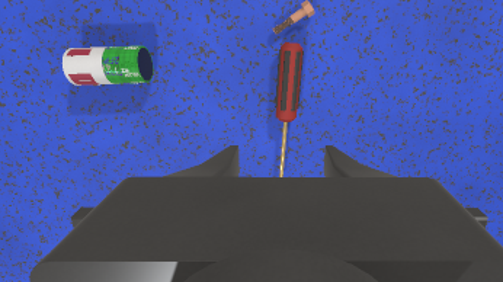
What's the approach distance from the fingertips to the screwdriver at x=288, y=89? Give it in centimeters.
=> 8.6 centimeters.
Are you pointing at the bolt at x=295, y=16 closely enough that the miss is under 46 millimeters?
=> No.
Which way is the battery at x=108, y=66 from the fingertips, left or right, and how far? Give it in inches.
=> Left 4.6 inches.
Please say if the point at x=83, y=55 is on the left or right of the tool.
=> Left.
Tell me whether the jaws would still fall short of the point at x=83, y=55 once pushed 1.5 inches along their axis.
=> Yes.
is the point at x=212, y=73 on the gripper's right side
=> No.
